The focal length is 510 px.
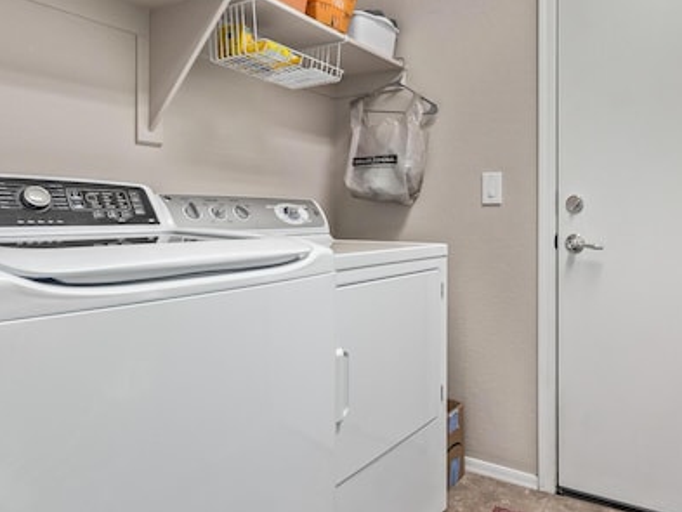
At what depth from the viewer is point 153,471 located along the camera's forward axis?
0.81m

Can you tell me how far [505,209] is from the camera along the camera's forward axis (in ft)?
6.31

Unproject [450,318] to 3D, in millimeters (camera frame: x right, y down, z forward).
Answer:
(460, 256, 2104)

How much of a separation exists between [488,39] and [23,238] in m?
1.67

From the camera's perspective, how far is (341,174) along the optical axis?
7.83ft

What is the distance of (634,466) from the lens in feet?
5.60

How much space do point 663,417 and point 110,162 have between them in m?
1.93

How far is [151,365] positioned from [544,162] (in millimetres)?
1514

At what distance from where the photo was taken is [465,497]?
1913 mm

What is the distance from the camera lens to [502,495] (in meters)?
1.90

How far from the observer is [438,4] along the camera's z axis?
2.04 meters

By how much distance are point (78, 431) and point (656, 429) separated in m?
1.72

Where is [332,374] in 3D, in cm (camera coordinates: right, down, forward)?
(-1, 25, 113)

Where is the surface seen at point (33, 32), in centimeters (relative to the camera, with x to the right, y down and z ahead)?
(-78, -58, 141)

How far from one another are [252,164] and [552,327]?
50.7 inches

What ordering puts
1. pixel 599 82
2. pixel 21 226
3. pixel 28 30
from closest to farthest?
pixel 21 226, pixel 28 30, pixel 599 82

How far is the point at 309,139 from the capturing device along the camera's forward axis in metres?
2.25

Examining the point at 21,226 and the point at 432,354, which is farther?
the point at 432,354

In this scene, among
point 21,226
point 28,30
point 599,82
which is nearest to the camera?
point 21,226

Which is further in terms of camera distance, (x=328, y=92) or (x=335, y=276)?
(x=328, y=92)

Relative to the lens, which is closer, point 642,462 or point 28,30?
point 28,30

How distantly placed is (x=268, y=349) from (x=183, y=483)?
0.77ft

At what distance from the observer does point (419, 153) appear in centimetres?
205
